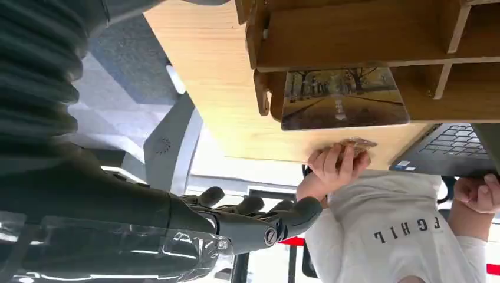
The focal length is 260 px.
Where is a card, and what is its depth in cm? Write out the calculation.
Pixel: (343, 97)
Opposite edges: (283, 101), (400, 94)
Size in the image = sqrt((400 - 283)^2 + (101 - 94)^2) = 117 px
Real size: about 5.4 cm
Distance = focal length * real size / size in the image = 260 * 5.4 / 117 = 12.0 cm
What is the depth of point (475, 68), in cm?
15.1
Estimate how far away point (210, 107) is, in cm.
43.1
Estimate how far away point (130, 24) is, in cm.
126.9
